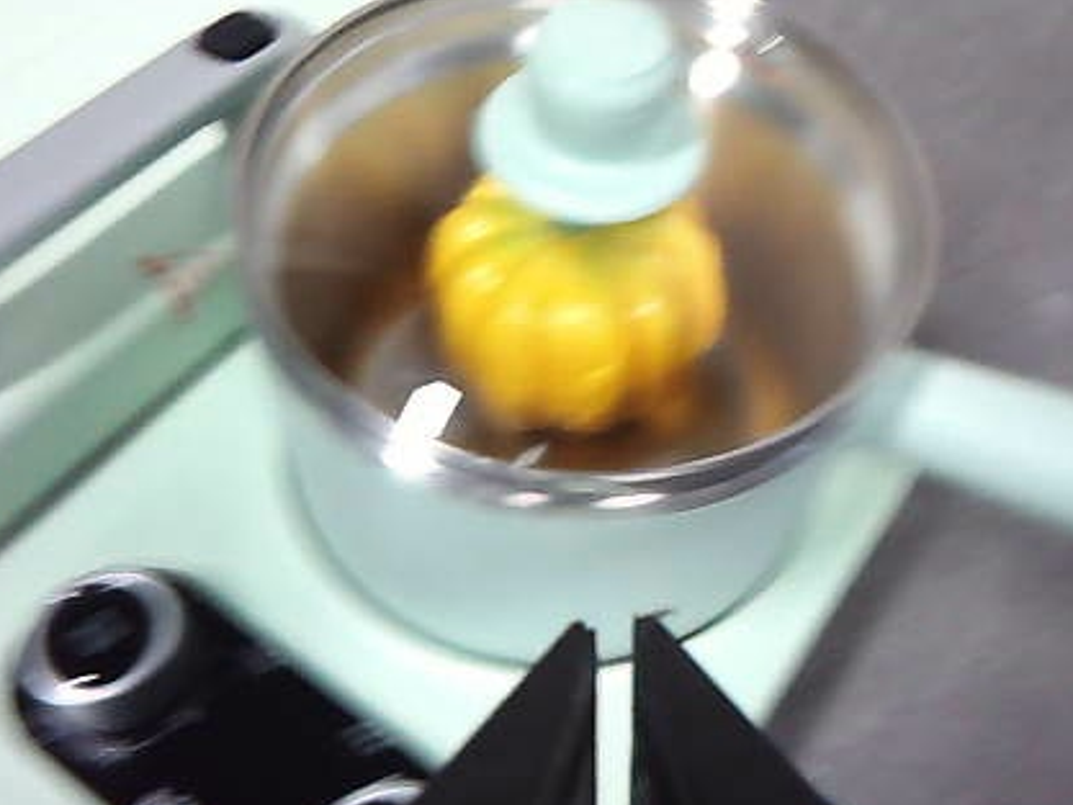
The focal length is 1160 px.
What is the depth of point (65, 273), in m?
0.29
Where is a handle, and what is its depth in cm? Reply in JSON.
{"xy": [196, 83], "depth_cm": 29.8}
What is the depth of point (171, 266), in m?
0.31
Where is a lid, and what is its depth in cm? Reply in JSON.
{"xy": [598, 207], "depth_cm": 25.0}
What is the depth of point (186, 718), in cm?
27.4
